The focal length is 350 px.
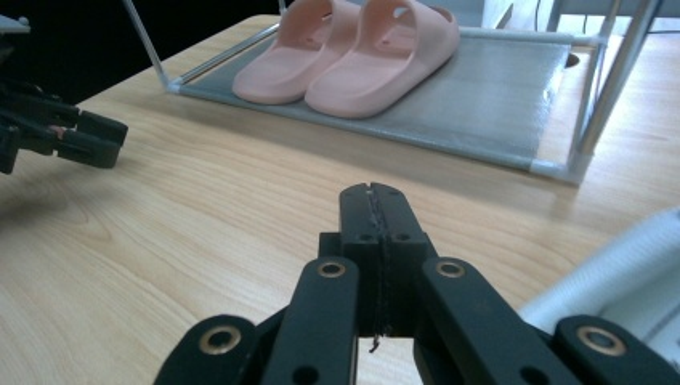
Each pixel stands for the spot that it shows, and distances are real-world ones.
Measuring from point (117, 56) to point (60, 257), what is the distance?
104.8 cm

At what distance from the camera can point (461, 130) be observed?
31.5 centimetres

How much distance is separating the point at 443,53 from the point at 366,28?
0.313 feet

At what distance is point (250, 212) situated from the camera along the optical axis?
28.0 centimetres

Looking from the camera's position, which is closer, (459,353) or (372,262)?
(459,353)

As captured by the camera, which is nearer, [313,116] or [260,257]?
[260,257]

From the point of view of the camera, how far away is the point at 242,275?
0.24m

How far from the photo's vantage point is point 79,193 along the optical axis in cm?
33.0

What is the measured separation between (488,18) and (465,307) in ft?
6.42

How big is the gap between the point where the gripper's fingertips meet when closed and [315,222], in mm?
154

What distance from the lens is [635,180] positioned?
0.25m

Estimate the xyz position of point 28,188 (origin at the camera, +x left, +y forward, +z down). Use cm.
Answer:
(31.3, 34.8, -0.3)

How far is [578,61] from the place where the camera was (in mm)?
380

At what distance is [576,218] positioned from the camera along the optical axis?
9.14 inches

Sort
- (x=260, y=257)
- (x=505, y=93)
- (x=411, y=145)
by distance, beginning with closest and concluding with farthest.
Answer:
(x=260, y=257), (x=411, y=145), (x=505, y=93)

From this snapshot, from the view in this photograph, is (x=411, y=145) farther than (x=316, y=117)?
No

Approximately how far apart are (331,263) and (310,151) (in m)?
0.26

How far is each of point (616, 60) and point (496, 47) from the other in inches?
10.22

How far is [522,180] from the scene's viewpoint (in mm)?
264

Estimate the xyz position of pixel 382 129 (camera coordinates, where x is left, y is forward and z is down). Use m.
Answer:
(-0.041, 0.328, -0.059)

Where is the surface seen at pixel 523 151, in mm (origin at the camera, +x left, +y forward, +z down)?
(-151, 283, -33)

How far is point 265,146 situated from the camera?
0.34 metres

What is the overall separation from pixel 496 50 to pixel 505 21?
77.60 inches

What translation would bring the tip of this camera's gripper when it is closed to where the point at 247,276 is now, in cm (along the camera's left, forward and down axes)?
(7.0, 12.2, 5.1)

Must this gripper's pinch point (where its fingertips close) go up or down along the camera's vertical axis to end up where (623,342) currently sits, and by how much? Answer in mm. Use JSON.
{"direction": "down", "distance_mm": 17}

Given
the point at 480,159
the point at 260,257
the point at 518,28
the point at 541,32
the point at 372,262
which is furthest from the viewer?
the point at 518,28

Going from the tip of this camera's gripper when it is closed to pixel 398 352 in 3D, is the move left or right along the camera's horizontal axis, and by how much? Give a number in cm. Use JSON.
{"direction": "right", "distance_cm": 2.3}
